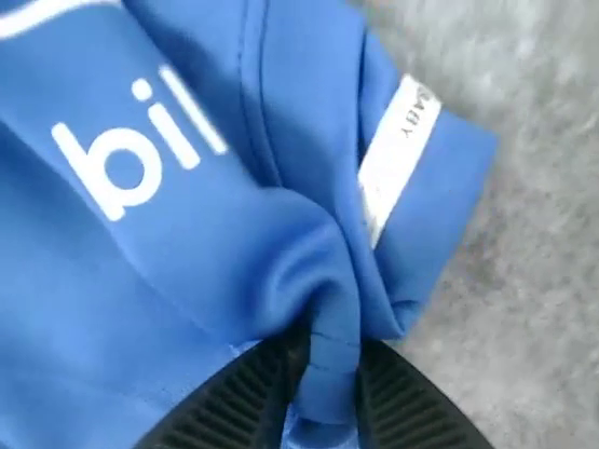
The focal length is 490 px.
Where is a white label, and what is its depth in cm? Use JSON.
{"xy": [393, 151], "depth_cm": 11.6}
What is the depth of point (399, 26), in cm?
12.0
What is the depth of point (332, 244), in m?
0.116
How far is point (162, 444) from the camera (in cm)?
8.5
